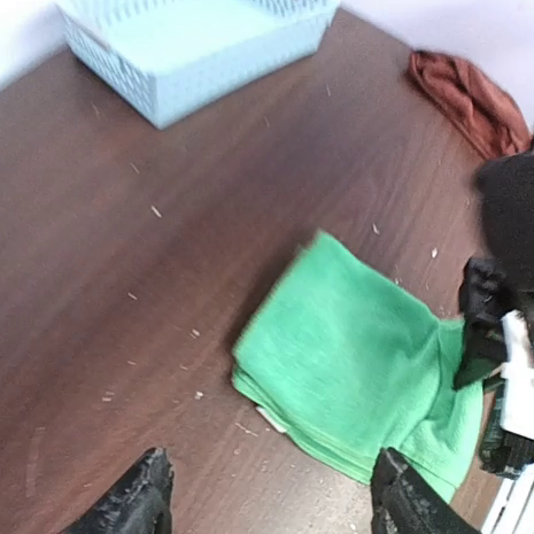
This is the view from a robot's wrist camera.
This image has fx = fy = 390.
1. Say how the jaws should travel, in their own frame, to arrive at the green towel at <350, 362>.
right 6.3 cm, down 10.0 cm, forward 17.5 cm
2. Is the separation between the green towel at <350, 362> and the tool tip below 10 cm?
no
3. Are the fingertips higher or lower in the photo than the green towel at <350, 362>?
lower
